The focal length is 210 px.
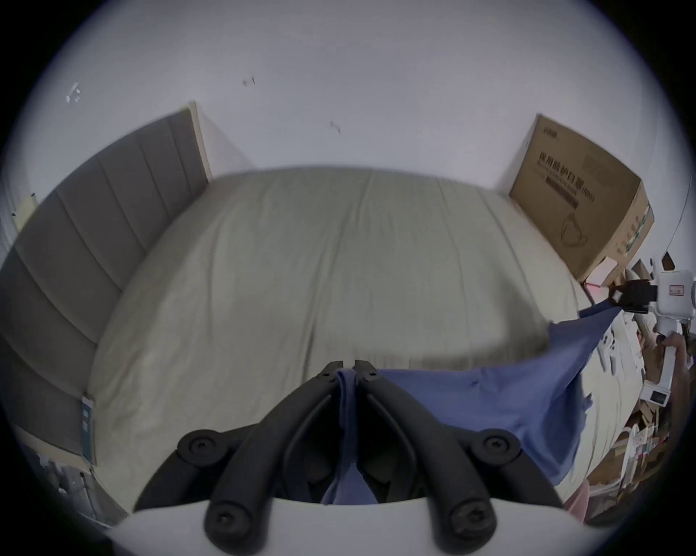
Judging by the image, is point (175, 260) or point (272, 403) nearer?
point (272, 403)

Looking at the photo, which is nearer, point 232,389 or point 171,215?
point 232,389

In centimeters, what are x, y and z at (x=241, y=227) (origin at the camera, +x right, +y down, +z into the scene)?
(-28.1, -13.6, 48.9)

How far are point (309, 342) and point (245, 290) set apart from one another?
0.165 meters

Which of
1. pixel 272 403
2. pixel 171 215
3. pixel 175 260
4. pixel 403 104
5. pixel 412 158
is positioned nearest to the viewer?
pixel 272 403

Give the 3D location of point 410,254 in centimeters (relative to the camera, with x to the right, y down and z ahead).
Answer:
(13.9, -5.5, 44.7)

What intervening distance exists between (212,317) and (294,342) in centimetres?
16.8

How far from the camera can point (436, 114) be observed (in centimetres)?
59.5

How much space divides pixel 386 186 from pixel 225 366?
0.691 meters

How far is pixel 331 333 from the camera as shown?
320mm

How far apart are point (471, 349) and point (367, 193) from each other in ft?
1.744

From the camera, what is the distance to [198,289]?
14.04 inches

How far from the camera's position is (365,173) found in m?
0.744

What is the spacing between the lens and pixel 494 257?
46.7 centimetres

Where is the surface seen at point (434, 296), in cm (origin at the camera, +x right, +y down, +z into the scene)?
(16.6, 3.4, 37.6)

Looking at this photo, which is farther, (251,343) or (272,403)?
(251,343)

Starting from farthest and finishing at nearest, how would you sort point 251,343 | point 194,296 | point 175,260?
point 175,260 > point 194,296 > point 251,343

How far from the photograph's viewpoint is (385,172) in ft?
2.507

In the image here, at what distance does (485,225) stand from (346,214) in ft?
1.505

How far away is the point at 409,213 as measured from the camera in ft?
1.848

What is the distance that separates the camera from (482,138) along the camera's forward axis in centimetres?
63.9

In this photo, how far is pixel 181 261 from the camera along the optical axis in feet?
1.331

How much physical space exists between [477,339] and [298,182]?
70.1cm
